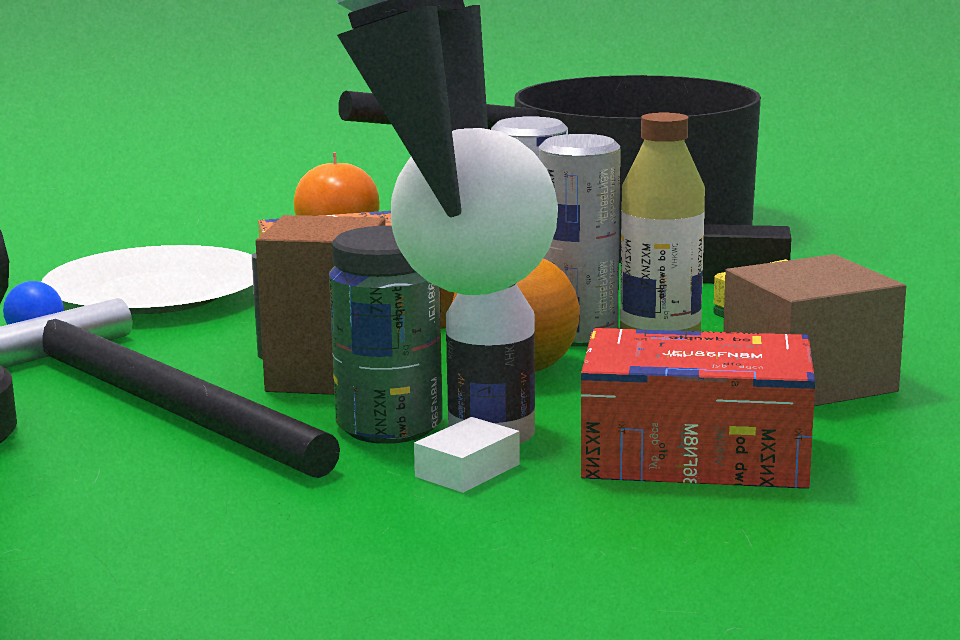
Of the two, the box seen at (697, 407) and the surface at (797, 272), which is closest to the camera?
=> The box seen at (697, 407).
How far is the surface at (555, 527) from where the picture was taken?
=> 79.4 centimetres.
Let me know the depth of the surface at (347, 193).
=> 127.7 centimetres.
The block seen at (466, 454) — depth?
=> 83.4 centimetres.
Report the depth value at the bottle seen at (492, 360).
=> 87.6 centimetres.
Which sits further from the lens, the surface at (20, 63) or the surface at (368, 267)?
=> The surface at (20, 63).
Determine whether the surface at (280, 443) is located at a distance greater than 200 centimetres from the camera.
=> No.
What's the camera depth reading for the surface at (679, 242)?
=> 102.0 centimetres.
